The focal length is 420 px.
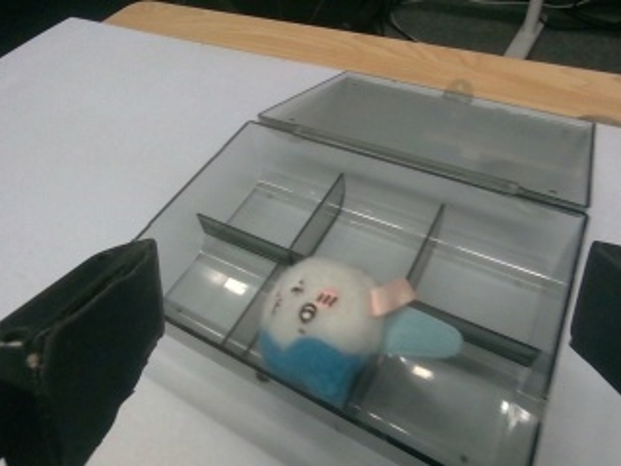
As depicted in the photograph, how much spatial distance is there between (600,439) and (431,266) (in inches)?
3.96

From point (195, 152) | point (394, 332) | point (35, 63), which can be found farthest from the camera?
point (35, 63)

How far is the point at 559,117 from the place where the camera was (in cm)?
28.1

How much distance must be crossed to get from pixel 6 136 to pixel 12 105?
0.160 feet

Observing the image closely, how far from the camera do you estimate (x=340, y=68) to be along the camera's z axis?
38.8 cm

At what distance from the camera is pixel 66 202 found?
292 mm

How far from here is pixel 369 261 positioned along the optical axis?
229mm

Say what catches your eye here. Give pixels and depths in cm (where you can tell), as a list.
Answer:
- lid (437, 131): 28.6 cm
- clear compartment box (206, 206)
- plush toy (340, 323): 16.0 cm

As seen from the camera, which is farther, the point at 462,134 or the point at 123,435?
the point at 462,134

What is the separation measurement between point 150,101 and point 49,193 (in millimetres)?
112

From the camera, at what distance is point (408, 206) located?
0.24 m

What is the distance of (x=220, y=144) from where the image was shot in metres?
0.31

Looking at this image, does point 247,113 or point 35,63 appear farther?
point 35,63

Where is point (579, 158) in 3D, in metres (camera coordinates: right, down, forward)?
(0.167, -0.046, 0.255)

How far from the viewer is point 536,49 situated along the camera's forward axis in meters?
1.48

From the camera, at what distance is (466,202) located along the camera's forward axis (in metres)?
0.21

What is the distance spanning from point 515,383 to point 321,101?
23.5cm

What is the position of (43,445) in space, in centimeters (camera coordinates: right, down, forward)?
(-3.5, 2.8, 5.6)
